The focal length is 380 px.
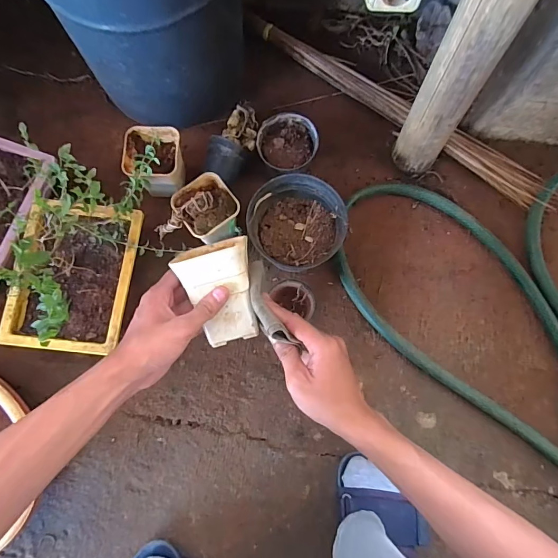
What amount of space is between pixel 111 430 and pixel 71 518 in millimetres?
135

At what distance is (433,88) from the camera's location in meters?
0.519

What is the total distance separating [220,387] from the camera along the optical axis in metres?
0.597

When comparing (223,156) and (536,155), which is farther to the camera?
(536,155)

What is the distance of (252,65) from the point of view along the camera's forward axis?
29.26 inches

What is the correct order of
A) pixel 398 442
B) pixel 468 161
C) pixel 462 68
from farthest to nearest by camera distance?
pixel 468 161 > pixel 462 68 > pixel 398 442

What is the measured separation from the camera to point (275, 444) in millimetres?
574

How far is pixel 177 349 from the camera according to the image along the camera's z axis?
0.367 metres

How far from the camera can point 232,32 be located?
61.9 cm

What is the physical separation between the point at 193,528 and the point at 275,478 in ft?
0.456

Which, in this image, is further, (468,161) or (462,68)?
(468,161)

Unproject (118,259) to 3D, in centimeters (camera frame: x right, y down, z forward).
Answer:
(-24.6, -3.0, 57.7)

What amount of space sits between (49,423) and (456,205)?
66.5 cm

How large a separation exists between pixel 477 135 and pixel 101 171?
0.691 metres

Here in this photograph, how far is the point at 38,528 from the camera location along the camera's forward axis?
54.2 cm

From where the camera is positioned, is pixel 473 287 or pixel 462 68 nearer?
pixel 462 68

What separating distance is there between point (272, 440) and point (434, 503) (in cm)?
28.5

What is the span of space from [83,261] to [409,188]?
555 mm

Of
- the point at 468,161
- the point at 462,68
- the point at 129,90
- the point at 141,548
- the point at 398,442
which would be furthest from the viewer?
the point at 468,161

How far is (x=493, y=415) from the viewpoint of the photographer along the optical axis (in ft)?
1.891

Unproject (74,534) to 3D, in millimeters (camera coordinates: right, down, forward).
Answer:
(-305, 380, 544)

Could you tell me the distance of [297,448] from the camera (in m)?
0.575

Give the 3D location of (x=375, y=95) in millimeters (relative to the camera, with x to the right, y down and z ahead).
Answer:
(176, -334, 705)
